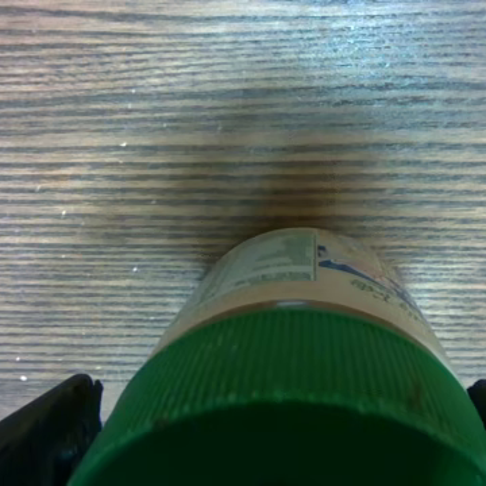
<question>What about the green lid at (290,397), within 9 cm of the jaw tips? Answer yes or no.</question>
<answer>Yes.</answer>
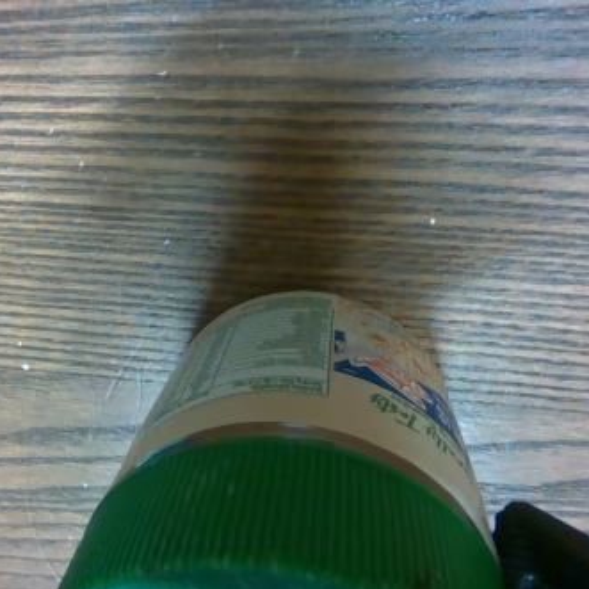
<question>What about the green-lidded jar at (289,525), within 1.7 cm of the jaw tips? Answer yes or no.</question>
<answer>No.</answer>
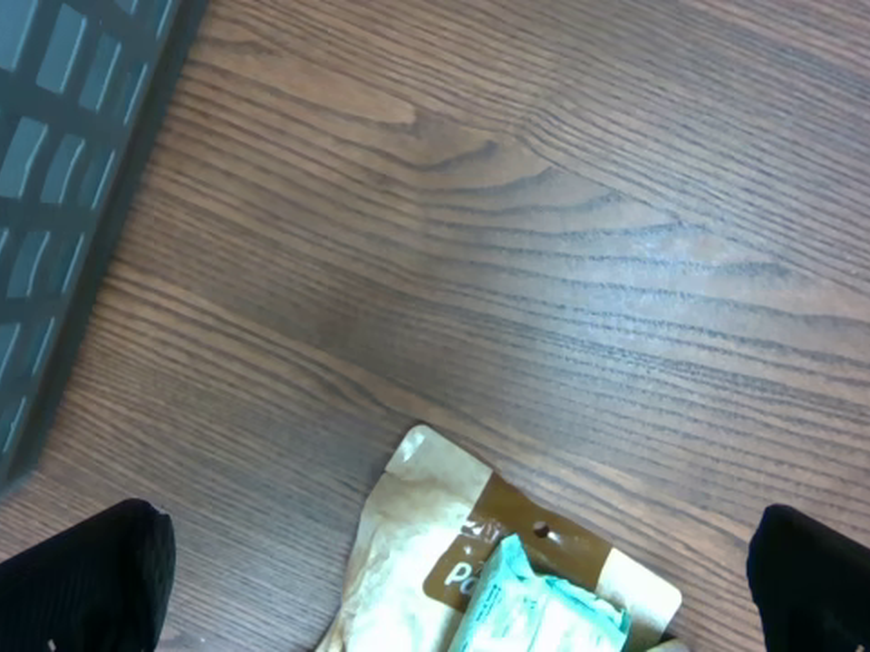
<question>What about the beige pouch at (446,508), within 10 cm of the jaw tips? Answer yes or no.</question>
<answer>No.</answer>
